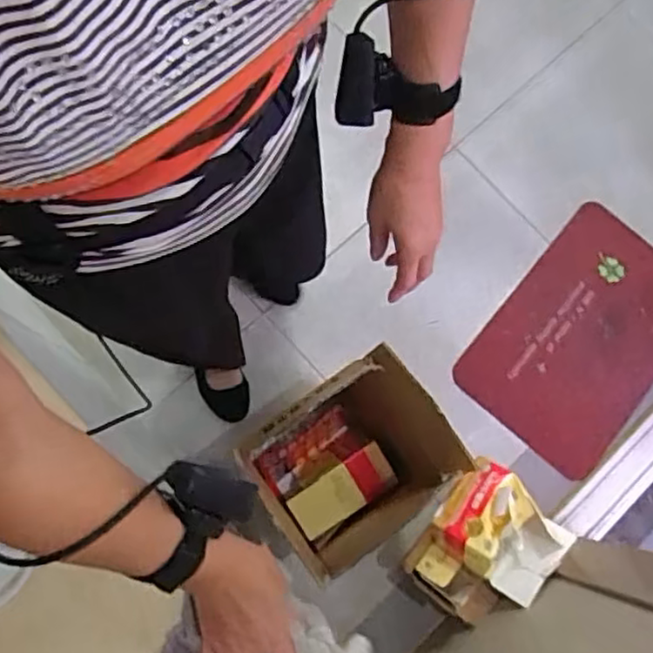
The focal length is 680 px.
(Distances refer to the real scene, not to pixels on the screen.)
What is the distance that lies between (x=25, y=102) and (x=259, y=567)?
0.417m

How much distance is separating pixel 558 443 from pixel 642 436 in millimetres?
185

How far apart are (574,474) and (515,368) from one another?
261 mm

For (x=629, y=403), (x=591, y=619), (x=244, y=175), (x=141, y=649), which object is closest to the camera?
(x=244, y=175)

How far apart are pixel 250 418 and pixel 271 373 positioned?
10.1 cm

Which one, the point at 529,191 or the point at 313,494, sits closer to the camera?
the point at 313,494

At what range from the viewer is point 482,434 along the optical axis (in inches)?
57.97

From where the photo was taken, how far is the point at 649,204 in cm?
157.8

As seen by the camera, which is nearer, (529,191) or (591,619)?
(591,619)

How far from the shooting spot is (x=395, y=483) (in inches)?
49.28

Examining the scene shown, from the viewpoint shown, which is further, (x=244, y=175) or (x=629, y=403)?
(x=629, y=403)

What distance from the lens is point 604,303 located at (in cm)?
153.8

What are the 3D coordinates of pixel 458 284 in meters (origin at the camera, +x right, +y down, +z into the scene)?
(0.301, -0.096, 1.543)

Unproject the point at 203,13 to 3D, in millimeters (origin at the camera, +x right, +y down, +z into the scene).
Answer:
(-53, -134, 289)

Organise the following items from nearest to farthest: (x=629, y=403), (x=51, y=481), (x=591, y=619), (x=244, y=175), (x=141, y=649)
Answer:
(x=51, y=481)
(x=244, y=175)
(x=141, y=649)
(x=591, y=619)
(x=629, y=403)

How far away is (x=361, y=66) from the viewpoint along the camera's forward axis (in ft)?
1.793

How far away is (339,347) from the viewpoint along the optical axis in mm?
1390

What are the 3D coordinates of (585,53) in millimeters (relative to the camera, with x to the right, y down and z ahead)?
(681, -718, 1776)

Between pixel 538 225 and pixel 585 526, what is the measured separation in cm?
68.0

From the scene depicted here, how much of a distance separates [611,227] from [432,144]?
1.145 metres

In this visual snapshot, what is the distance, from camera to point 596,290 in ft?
5.068

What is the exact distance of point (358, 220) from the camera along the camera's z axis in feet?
4.613

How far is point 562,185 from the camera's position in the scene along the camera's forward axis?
5.345 ft
